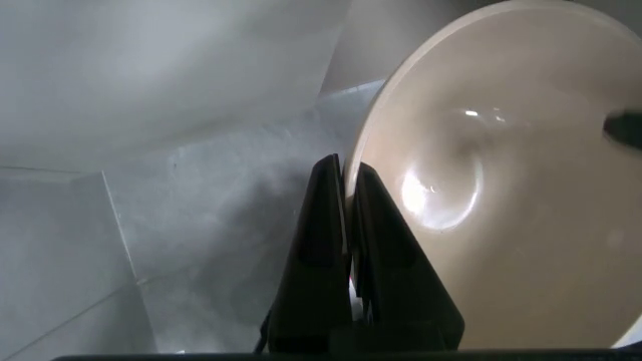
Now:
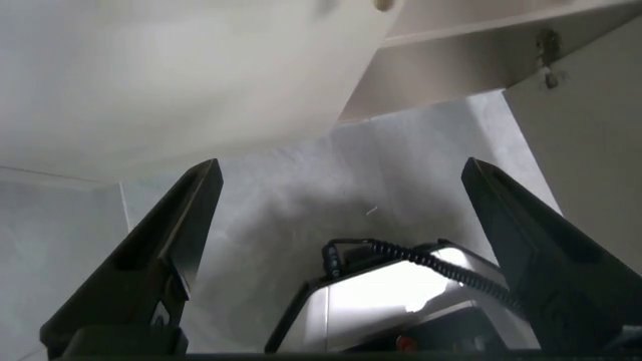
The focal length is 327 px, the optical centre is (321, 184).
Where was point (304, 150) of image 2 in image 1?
[291, 126]
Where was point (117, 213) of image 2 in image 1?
[103, 203]
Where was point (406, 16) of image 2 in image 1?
out of view
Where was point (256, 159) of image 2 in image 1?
[241, 138]
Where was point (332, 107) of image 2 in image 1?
[312, 77]
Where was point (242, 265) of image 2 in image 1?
[236, 247]
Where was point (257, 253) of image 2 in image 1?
[250, 234]
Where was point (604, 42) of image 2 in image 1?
out of view
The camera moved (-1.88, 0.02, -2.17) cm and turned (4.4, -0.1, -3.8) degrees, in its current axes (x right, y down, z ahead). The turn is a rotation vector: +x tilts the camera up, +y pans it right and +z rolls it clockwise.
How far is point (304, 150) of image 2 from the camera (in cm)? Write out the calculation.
Match in image 1: (291, 126)
Lens distortion: small
Corrected for the turn = (291, 126) rotated by (-4.4, 0.1, 3.8) degrees = (295, 150)
Disparity in x = 295 - 304 = -9 px, too small to triangulate
Depth: about 74.0 cm
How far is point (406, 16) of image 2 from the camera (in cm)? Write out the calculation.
Match in image 1: out of view, so can't triangulate
Depth: about 32.2 cm
